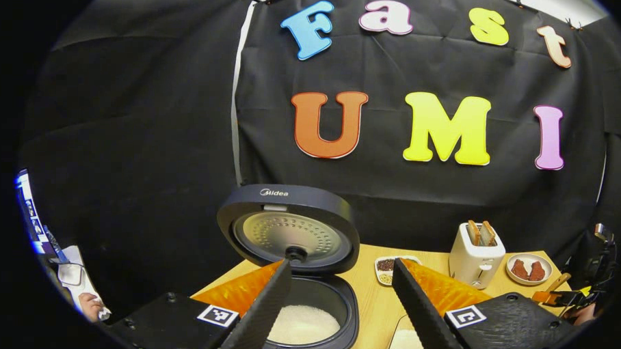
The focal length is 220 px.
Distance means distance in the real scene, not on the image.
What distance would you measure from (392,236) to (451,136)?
0.491 meters

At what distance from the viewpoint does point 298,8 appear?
0.757 m

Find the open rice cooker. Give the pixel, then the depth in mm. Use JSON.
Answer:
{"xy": [307, 314], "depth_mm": 371}

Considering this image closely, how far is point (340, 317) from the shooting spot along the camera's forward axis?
328mm

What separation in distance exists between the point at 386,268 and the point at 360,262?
8.9 cm

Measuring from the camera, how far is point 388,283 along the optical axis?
497 millimetres

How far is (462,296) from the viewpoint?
0.239ft

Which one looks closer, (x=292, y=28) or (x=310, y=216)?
(x=310, y=216)

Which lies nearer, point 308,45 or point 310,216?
point 310,216

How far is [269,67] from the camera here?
0.878m

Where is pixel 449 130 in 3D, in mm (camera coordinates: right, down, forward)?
(489, -182, 647)

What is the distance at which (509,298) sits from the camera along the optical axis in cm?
5.0

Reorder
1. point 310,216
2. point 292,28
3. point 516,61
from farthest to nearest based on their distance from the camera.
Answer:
point 292,28 > point 516,61 > point 310,216

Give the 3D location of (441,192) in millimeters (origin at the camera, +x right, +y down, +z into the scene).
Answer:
(473, 81, 690)

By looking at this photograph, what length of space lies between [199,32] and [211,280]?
4.305 feet

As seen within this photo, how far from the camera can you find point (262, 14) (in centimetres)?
82.8

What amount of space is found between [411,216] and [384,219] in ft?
0.343

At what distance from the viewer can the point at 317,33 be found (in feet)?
2.518
